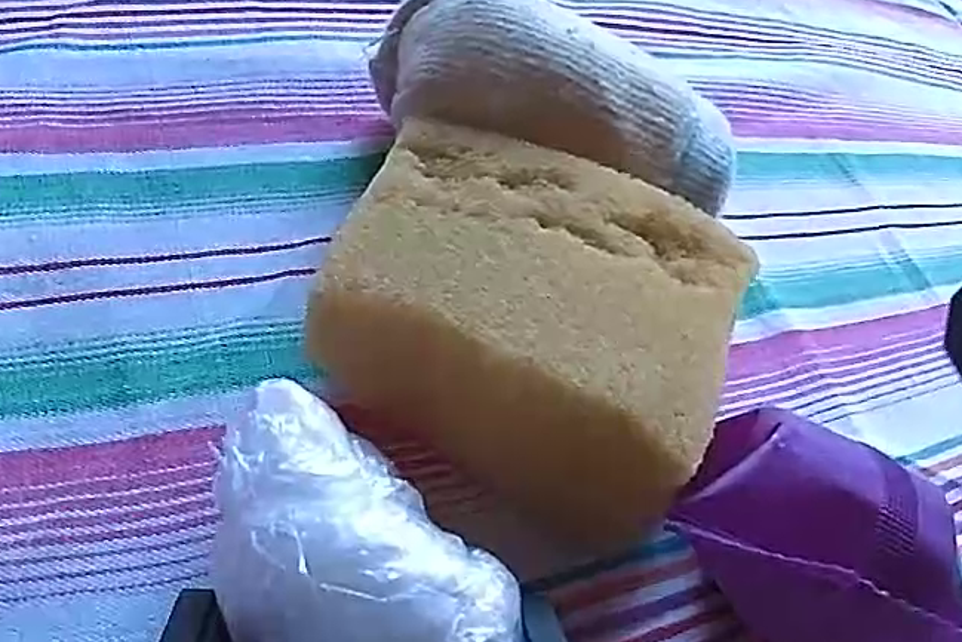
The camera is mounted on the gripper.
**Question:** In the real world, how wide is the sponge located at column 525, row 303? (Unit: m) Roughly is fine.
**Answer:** Approximately 0.07 m

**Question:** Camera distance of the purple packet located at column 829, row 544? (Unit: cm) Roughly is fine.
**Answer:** Approximately 12 cm

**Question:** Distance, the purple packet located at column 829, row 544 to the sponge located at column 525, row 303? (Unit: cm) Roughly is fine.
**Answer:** Approximately 6 cm

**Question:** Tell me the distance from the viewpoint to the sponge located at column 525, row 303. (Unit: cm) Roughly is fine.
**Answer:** Approximately 13 cm

